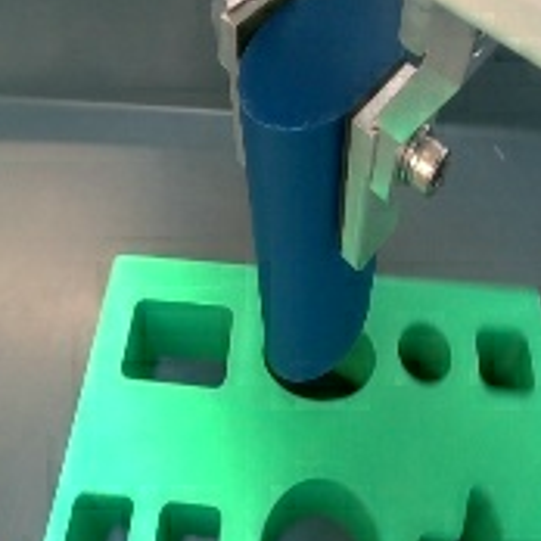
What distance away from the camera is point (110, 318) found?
0.254 meters

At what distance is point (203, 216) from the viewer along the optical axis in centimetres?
34.5

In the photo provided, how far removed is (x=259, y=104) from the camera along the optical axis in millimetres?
118

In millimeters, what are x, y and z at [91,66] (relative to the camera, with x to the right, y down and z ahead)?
(-138, -118, 382)

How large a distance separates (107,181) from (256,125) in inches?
10.72

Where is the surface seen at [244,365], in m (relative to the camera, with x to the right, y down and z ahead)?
(-0.013, 0.035, 0.240)

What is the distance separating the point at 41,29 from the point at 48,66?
0.078 ft

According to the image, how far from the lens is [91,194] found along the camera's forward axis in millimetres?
357

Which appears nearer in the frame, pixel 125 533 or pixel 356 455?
pixel 356 455

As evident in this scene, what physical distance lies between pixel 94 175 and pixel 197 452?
20.7 cm

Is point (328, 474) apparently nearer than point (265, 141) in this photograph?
No

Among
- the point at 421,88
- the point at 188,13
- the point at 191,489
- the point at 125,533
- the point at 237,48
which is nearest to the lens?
the point at 421,88

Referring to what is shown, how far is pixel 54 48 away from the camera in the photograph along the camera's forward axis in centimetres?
37.5

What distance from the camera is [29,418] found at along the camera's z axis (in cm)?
28.3

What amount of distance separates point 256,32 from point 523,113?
30.6 cm

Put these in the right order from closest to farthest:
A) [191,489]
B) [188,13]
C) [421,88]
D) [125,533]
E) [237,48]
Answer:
[421,88], [237,48], [191,489], [125,533], [188,13]

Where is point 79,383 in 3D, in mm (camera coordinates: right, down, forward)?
(-114, 51, 292)

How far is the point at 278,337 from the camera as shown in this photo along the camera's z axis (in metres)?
0.168

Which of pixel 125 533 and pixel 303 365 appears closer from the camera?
pixel 303 365

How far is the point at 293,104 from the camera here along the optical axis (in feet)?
0.382

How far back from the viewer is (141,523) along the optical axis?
209mm

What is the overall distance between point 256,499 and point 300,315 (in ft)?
0.283

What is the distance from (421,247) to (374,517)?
163mm
